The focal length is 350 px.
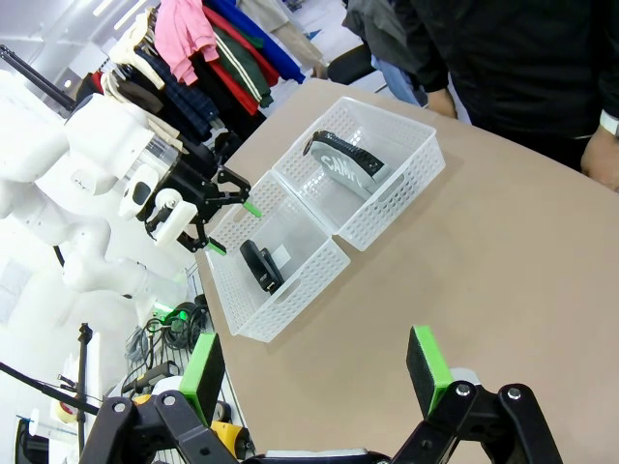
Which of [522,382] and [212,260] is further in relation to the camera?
[212,260]

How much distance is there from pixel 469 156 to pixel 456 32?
7.96 inches

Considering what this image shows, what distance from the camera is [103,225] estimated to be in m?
0.909

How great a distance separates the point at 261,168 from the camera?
0.899 m

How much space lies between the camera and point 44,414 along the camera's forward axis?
0.857 m

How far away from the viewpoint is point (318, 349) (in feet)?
1.608

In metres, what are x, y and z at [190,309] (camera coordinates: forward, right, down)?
(0.984, -0.354, 0.210)

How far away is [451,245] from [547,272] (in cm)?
13.9

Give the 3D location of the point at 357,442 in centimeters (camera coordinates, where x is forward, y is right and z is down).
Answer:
(37.5, 5.7, 24.7)

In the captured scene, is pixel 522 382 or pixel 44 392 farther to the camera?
pixel 44 392

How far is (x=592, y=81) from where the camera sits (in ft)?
1.188

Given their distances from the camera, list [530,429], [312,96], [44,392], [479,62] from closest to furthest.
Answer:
[530,429], [479,62], [44,392], [312,96]

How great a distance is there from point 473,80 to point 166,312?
39.33 inches

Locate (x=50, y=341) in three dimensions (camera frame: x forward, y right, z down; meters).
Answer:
(1.647, -1.562, 0.621)

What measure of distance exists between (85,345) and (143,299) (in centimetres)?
50.4

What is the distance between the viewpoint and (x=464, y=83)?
21.48 inches

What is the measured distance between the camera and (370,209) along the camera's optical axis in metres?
0.489

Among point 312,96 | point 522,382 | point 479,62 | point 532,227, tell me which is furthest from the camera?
point 312,96

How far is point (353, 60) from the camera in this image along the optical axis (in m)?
2.091

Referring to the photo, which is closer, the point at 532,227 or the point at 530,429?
the point at 530,429

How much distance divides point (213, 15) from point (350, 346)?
1.793 m

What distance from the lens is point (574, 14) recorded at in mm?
305

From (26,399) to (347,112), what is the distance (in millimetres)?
1728
